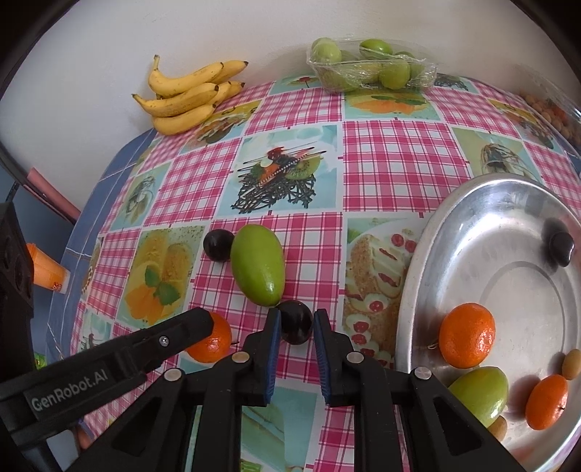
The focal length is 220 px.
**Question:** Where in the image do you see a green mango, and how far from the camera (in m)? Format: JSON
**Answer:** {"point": [258, 265], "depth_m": 0.135}

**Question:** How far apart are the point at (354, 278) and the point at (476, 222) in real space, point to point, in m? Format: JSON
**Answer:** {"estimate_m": 0.103}

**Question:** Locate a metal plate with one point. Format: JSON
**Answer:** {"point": [428, 254]}

